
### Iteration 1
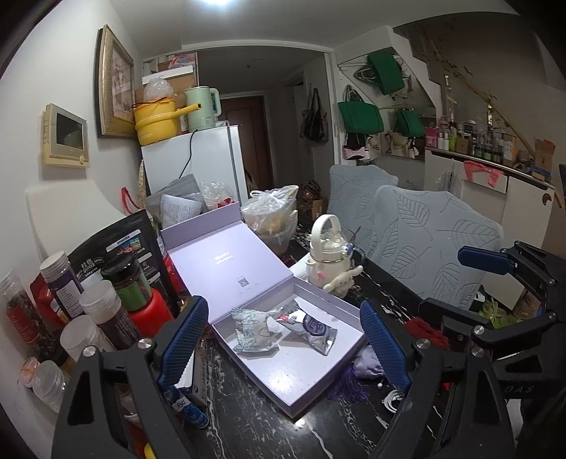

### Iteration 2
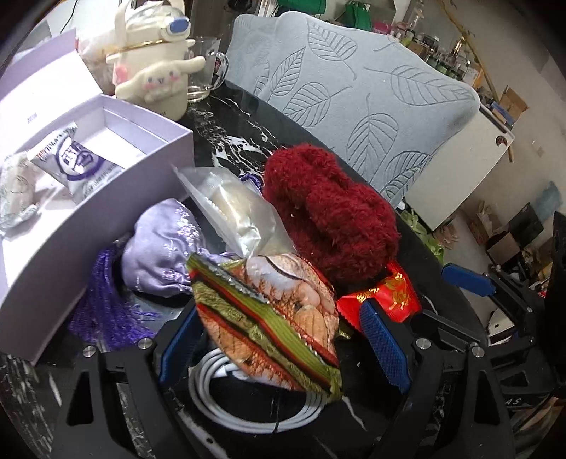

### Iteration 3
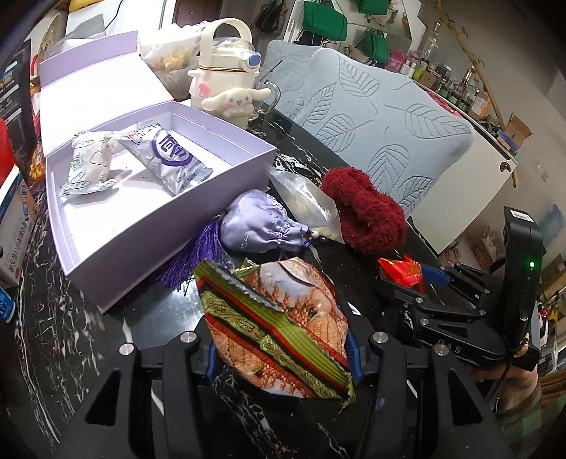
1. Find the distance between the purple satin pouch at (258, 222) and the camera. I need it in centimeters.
Seen from the camera, the purple satin pouch at (258, 222) lies at a depth of 17.7 cm.
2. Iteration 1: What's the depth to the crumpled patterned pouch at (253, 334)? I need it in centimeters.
Measured from the camera, the crumpled patterned pouch at (253, 334) is 36.7 cm away.
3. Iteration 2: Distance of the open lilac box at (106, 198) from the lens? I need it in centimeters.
The picture puts the open lilac box at (106, 198) at a depth of 9.5 cm.
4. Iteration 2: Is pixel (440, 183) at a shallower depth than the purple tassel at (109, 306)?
Nope
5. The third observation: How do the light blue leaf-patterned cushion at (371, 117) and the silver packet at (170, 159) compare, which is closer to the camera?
Comparing the light blue leaf-patterned cushion at (371, 117) with the silver packet at (170, 159), the nearer to the camera is the silver packet.
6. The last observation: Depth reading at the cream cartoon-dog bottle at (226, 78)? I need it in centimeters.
Relative to the camera, the cream cartoon-dog bottle at (226, 78) sits at a depth of 21.8 cm.
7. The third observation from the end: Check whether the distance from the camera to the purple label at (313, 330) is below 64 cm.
Yep
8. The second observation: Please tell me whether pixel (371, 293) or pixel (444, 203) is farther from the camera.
Between pixel (371, 293) and pixel (444, 203), the one lying at greater depth is pixel (444, 203).
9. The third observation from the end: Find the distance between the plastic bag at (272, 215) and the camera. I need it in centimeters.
The scene depth at the plastic bag at (272, 215) is 60.6 cm.
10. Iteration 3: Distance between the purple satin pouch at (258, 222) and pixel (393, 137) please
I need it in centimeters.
The purple satin pouch at (258, 222) and pixel (393, 137) are 38.5 cm apart.
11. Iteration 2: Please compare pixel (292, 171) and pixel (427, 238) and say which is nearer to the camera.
Comparing pixel (292, 171) and pixel (427, 238), the smaller distance from the camera belongs to pixel (292, 171).
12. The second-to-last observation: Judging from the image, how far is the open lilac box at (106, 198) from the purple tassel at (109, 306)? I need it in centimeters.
The purple tassel at (109, 306) lies at a distance from the open lilac box at (106, 198) of about 6.4 cm.
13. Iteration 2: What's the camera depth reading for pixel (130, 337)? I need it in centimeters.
The camera sees pixel (130, 337) at a depth of 9.7 cm.
